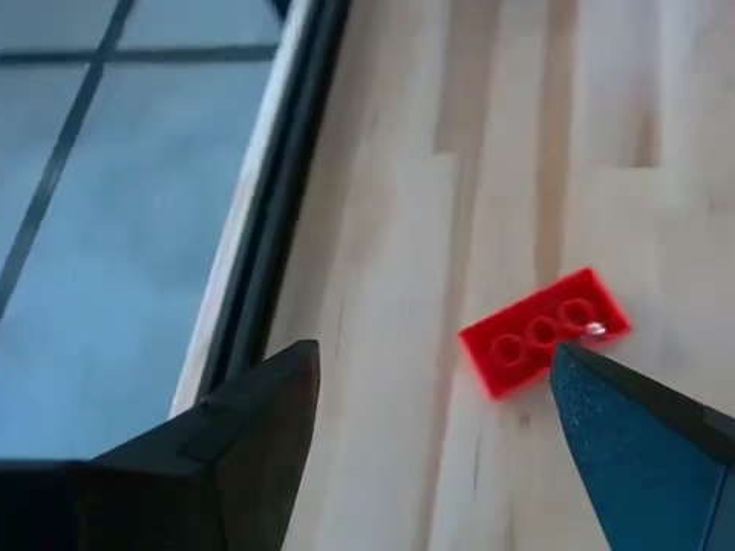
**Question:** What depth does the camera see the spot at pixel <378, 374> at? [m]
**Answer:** 0.238 m

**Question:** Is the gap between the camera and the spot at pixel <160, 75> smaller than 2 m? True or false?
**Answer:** True

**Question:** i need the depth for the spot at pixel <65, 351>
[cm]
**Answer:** 140.0 cm

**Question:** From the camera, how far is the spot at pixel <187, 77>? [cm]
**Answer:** 164.4 cm

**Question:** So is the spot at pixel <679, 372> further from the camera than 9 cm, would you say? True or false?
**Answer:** True

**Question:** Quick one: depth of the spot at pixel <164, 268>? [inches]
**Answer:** 55.4 in

